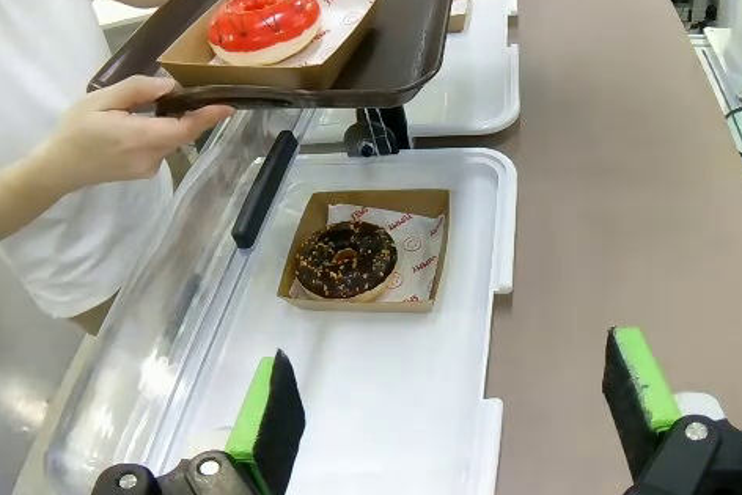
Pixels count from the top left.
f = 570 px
**Verify: width of the chocolate donut at pixel 346,263 > 9 in? True or false?**
False

**Work out how far the chocolate donut at pixel 346,263 is from the camera's viewpoint. Report lengths in inches.**
19.9 in

**When you look at this photo, can you tell me which of the two, the carton at pixel 429,203 or the red donut at pixel 263,24, is positioned farther away from the camera that took it?**
The carton

